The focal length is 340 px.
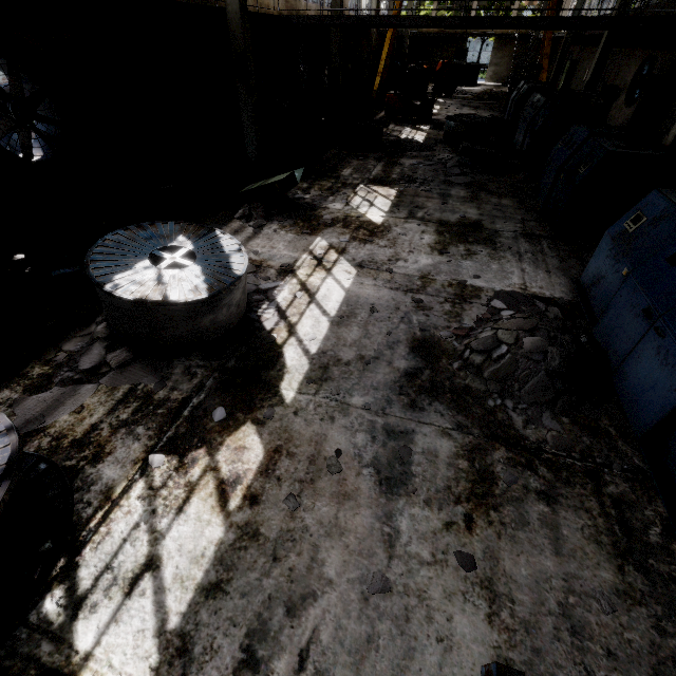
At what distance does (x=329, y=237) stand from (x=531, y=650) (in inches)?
284

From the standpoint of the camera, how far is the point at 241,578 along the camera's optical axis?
9.34 ft

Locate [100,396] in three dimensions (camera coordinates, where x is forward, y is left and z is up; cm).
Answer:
(425, 298, -74)

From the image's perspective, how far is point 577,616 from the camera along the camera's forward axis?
8.82 ft

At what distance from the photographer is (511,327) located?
15.5 ft

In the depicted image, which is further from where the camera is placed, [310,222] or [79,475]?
[310,222]

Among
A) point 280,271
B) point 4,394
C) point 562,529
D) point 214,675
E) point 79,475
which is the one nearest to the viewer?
point 214,675

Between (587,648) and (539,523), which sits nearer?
(587,648)

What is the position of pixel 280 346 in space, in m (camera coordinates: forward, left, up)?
(4.98, 0.85, -0.13)

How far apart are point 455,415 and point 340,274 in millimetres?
3557

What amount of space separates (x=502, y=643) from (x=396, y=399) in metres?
2.36

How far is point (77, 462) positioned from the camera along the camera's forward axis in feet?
11.8

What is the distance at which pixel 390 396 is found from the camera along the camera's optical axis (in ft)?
14.2

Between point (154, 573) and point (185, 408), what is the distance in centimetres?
173

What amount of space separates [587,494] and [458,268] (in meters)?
4.49

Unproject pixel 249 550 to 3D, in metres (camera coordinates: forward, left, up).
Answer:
(3.00, 0.78, -1.89)

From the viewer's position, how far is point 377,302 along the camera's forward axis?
5867mm

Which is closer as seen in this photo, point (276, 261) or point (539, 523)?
point (539, 523)

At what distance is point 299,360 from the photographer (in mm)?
4777

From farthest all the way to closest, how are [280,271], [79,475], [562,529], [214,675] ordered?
1. [280,271]
2. [79,475]
3. [562,529]
4. [214,675]

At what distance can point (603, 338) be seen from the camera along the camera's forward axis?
5.00 meters

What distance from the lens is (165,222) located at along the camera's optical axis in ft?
17.8

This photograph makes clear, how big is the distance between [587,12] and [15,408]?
4362 cm
